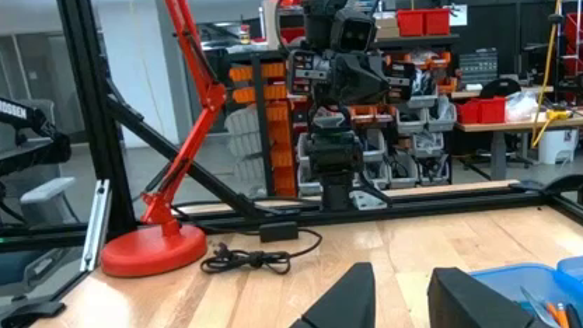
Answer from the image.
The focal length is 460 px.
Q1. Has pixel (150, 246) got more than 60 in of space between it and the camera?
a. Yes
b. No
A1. b. No

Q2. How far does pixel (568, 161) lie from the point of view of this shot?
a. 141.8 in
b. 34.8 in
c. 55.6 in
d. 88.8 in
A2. a. 141.8 in

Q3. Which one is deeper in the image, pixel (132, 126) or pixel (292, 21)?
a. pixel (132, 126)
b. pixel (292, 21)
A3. b. pixel (292, 21)

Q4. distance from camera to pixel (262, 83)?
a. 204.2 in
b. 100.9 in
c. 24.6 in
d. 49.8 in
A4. b. 100.9 in

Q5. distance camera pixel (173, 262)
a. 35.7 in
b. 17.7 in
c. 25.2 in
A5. c. 25.2 in

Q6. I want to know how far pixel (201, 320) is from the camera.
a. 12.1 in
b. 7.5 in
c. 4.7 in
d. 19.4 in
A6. d. 19.4 in

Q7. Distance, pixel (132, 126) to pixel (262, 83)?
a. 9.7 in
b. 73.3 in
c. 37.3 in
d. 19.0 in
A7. b. 73.3 in

